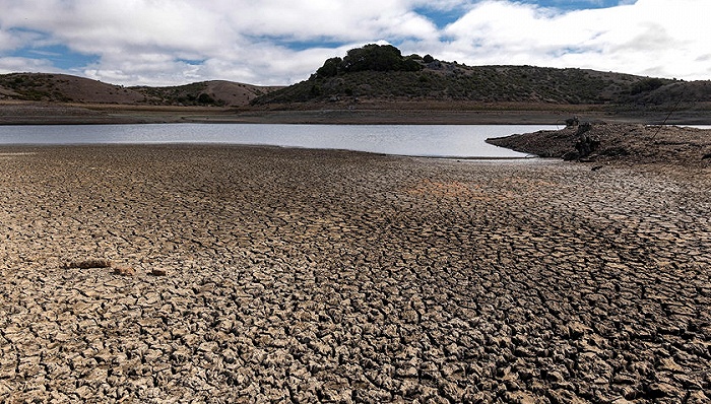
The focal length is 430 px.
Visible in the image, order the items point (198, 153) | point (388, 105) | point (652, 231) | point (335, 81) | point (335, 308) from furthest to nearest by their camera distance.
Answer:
point (335, 81), point (388, 105), point (198, 153), point (652, 231), point (335, 308)

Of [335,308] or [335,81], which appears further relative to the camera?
[335,81]

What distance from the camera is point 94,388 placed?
12.2ft

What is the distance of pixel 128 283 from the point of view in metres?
5.73

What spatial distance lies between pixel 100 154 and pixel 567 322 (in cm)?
2122

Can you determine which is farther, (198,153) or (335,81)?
(335,81)

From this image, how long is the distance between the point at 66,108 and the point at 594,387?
67446mm

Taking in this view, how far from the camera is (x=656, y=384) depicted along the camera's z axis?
12.5ft

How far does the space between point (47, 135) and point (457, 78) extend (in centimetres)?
6138

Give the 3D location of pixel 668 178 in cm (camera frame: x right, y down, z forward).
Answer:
(1007, -77, 1388)

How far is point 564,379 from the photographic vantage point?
3.88 meters

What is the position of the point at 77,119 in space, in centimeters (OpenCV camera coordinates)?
(-3262, -972, 5072)

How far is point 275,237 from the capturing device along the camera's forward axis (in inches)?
307

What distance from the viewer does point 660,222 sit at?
8523 millimetres

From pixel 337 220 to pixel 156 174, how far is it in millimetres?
8505

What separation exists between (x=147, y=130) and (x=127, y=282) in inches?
1609

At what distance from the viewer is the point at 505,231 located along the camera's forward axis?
810 centimetres

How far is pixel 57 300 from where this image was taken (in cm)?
521

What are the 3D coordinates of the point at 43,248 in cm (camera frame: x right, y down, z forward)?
(-506, 75, 700)

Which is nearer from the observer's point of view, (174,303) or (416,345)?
(416,345)

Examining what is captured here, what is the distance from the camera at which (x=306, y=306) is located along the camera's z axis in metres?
5.21

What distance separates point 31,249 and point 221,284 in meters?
3.61

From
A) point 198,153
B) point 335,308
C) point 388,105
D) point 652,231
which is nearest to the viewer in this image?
point 335,308
